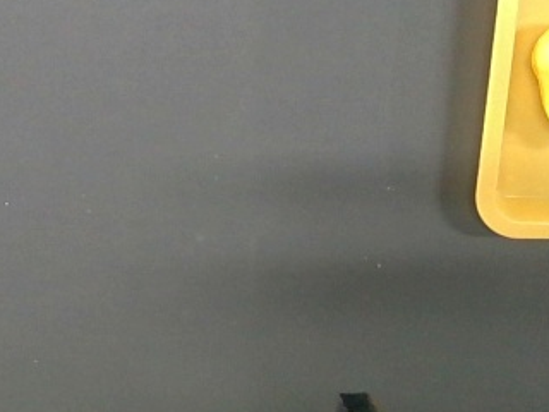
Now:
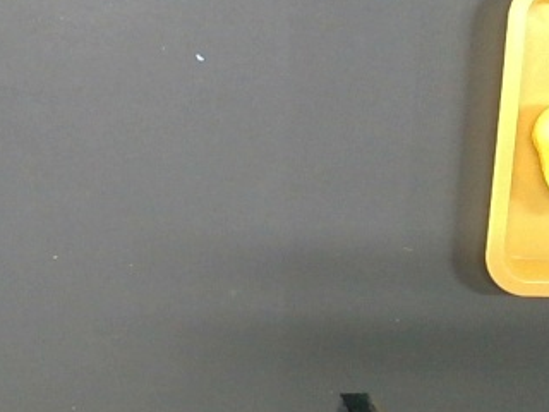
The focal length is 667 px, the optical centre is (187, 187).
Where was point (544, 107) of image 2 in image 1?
[546, 26]
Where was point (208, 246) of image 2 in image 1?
[171, 189]
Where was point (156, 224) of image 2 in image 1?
[114, 165]
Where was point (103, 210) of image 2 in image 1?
[55, 152]
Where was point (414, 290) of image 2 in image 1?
[397, 233]
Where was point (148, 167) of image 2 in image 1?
[102, 103]
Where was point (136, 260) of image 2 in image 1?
[93, 205]
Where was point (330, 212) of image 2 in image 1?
[304, 149]
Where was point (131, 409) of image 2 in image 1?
[95, 362]
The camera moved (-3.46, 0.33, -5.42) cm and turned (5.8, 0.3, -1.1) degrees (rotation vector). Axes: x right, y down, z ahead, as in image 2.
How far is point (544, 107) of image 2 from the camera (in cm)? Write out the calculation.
Match in image 1: (546, 26)
Lens distortion: small
With the camera's turn undone = (546, 26) rotated by (-5.8, -0.3, 1.1) degrees = (537, 103)
Disparity in x = 537 - 544 = -7 px, too small to triangulate
Depth ~ 54.9 cm
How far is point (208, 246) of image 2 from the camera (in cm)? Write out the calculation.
Match in image 1: (171, 189)
Lens distortion: small
With the camera's turn undone = (171, 189) rotated by (-5.8, -0.3, 1.1) degrees = (167, 256)
Disparity in x = 167 - 208 = -41 px
Pixels from centre = 167 - 187 = -20 px
Depth = (focal length * move right - pixels from centre * move ahead) / disparity = (667 * (-3.46) - (-20) * (-5.42)) / (-41) = (-2307.82 - 108.4) / (-41) = -2416.22 / (-41) = 58.9 cm
